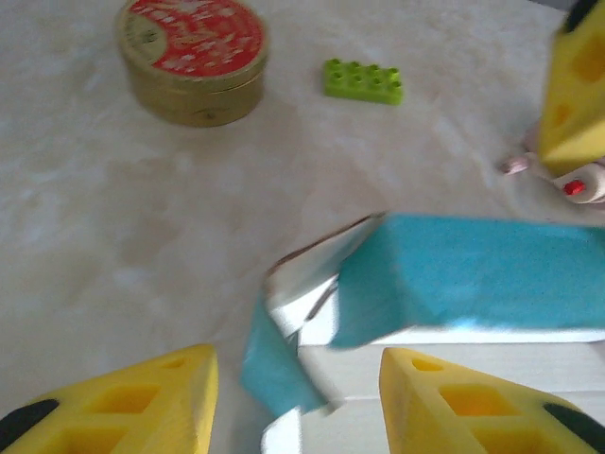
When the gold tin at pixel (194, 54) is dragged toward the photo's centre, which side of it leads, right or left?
right
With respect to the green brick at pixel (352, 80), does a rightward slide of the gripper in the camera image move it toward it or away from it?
toward it
